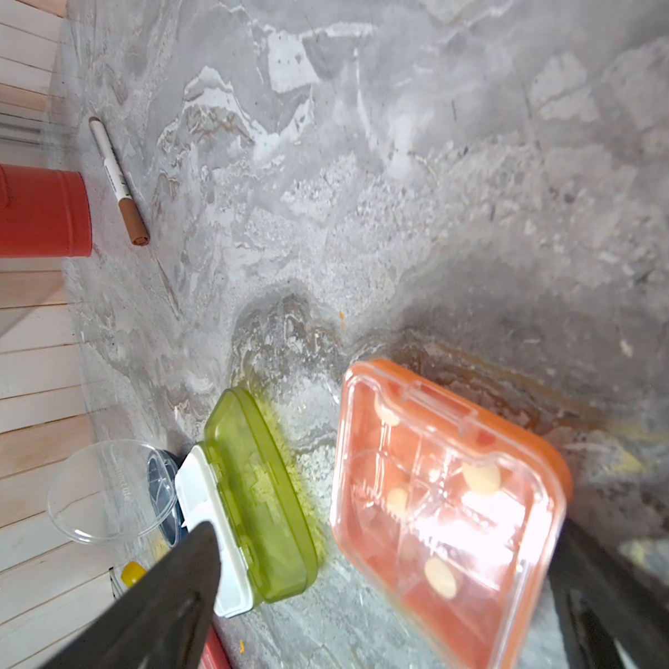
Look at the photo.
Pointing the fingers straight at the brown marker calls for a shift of 216 mm to the left and 52 mm up.
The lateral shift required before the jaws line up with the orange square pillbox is 15 mm to the right.
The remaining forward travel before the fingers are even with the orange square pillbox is 6 mm.
